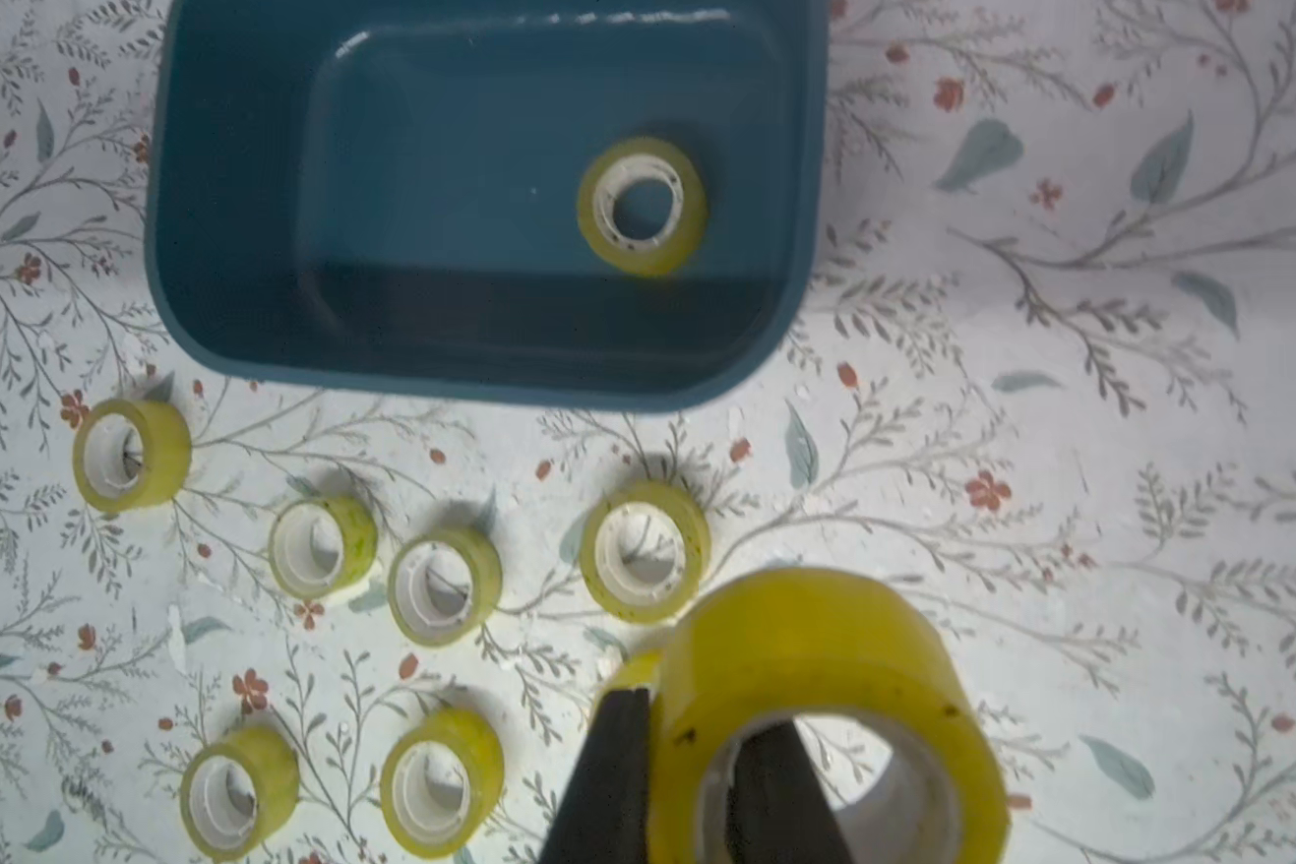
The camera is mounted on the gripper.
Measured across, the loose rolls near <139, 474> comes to five centimetres.
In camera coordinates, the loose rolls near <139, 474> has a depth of thirty centimetres.
